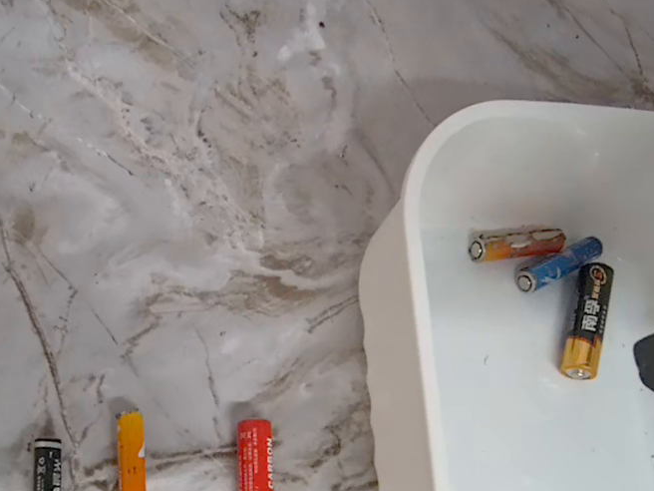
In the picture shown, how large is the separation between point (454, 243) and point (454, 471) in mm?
97

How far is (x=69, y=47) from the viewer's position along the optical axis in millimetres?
293

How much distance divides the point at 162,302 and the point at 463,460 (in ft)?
0.46

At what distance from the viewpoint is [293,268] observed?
11.56 inches

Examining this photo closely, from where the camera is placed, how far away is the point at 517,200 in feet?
1.08

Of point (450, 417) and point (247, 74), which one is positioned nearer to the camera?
point (450, 417)

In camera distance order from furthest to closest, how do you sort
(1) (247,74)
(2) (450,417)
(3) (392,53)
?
(3) (392,53), (1) (247,74), (2) (450,417)

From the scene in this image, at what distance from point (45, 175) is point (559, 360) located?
23.6cm

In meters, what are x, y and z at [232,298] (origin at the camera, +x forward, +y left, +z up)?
(0.278, 0.040, -0.021)

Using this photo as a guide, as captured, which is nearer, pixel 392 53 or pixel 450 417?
pixel 450 417

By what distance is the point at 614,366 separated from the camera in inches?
13.19

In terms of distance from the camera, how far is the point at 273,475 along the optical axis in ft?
0.84

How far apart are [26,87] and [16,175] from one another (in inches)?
1.48

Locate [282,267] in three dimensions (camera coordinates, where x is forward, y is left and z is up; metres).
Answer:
(0.292, 0.020, -0.010)

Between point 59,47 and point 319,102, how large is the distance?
0.12 m

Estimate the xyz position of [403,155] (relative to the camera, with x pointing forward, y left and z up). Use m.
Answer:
(0.338, -0.031, 0.035)

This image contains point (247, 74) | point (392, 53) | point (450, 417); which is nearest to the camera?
point (450, 417)

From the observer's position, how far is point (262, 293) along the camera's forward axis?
284mm

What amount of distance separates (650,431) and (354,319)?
0.14 m

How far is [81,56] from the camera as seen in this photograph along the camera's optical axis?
29.4 centimetres

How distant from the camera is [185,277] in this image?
0.27m

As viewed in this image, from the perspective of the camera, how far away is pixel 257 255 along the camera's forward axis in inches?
11.40
